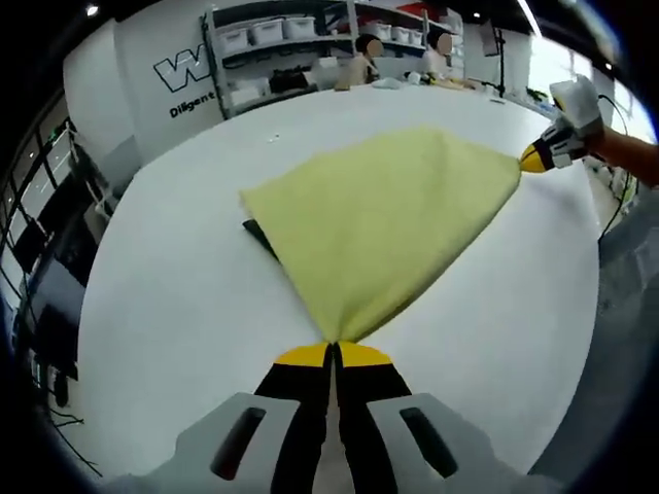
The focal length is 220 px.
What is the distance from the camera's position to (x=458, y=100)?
2.166 ft

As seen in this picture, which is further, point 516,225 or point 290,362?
point 516,225

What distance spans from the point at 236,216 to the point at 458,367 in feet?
0.82

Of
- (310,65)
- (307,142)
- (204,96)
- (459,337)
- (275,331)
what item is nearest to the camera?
(459,337)

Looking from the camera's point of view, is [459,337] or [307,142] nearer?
[459,337]

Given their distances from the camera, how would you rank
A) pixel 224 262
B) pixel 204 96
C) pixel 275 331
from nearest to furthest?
pixel 275 331 → pixel 224 262 → pixel 204 96

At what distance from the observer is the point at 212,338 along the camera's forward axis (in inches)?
5.26

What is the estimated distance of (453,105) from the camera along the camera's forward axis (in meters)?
0.56

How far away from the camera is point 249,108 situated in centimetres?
180.2

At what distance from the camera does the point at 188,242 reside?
0.21m

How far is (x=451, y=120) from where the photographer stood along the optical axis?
1.351 ft

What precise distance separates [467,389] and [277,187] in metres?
0.26

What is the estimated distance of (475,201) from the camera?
19.3 centimetres

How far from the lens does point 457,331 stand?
117 mm

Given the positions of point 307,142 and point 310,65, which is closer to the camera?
point 307,142

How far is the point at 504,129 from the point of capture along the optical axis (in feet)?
1.30

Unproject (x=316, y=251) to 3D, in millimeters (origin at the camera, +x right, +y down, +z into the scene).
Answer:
(-14, 3, 172)

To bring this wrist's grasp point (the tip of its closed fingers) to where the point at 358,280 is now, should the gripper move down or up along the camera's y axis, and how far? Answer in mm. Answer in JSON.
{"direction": "up", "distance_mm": 27}

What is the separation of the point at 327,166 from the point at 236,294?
0.19 m

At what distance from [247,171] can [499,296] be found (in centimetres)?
35.5

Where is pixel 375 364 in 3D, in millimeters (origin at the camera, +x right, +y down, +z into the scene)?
(18, 52, 85)

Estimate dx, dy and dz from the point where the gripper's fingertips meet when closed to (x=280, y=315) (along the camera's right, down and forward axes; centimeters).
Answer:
(-3.5, -0.3, 1.9)

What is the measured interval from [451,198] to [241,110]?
7.570 ft

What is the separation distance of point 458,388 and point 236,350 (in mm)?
144

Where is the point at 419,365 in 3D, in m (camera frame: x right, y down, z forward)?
(0.050, 0.070, 0.108)

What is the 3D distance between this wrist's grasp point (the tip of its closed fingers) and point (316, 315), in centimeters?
1.7

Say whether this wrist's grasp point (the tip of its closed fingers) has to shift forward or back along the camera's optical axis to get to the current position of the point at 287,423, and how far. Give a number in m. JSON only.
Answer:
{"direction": "back", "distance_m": 0.077}
